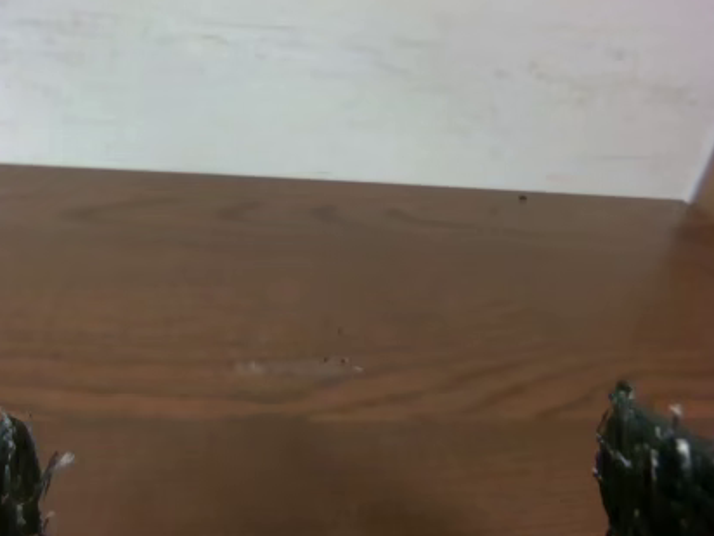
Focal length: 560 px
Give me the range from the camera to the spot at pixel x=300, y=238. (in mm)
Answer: ~502 mm
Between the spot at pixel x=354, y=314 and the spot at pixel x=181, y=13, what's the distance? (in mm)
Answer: ~324 mm
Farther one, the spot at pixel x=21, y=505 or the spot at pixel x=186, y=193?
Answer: The spot at pixel x=186, y=193
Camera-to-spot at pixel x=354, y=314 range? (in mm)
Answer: ~416 mm
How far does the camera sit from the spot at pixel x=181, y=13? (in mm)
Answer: ~500 mm
